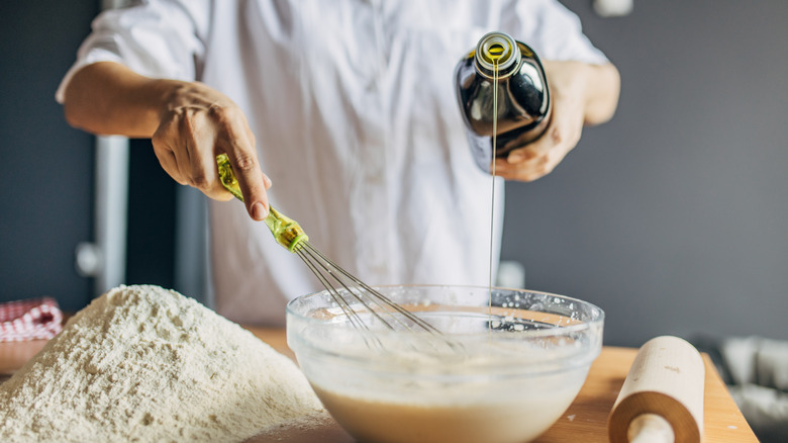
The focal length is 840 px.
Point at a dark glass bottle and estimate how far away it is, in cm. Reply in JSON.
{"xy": [510, 98], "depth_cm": 78.5}
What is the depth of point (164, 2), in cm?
103.8
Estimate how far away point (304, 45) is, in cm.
107.2
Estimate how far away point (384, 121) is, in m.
1.080
